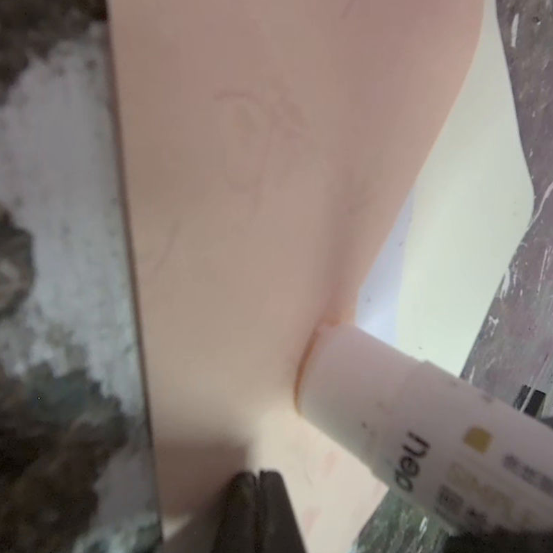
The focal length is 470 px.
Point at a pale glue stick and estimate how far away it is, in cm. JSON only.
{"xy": [398, 427], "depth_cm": 8.8}
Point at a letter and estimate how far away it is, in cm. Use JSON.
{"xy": [388, 278], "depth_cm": 12.6}
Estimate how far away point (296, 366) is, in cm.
10.1
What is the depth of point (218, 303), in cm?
7.7
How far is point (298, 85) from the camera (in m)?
0.079
